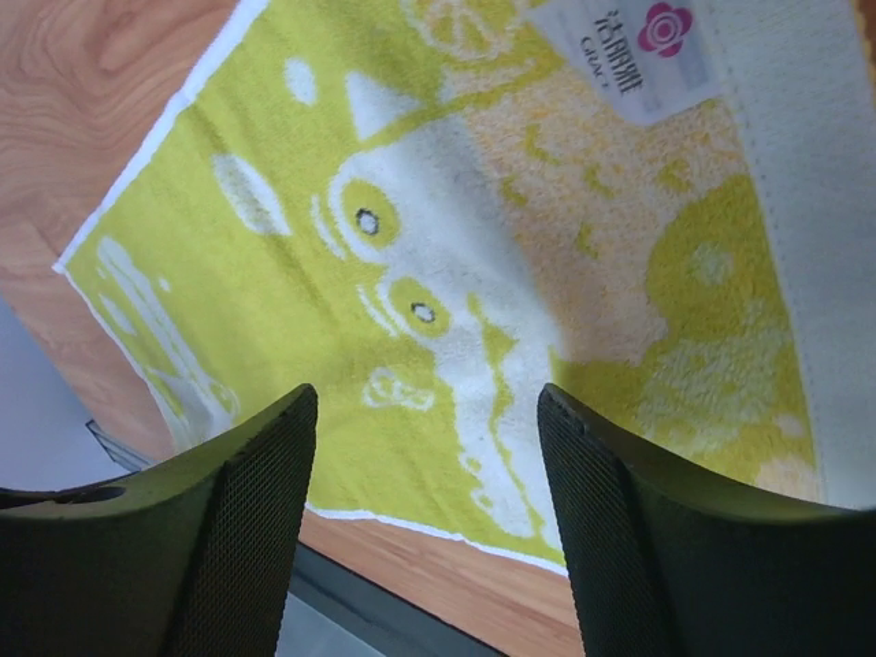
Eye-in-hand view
Operator: sideways move needed to align with the towel seen at (385, 204) (metres)? Leave out the unit. Use signs: + is right.
Robot: -0.014
Operator: How far laterally do the gripper fingers have to travel to be aligned with the sewn label seen at (639, 48) (metres)? Leave out the unit. Count right as positive.
Robot: 0.042
Operator: I need the approach-axis distance from the fingertips to the towel seen at (385, 204). I need it in metres. Leave out the unit.
Robot: 0.057
Operator: Would moving the gripper 0.049m in its pointing direction leave it still before the sewn label seen at (639, 48)?
Robot: no
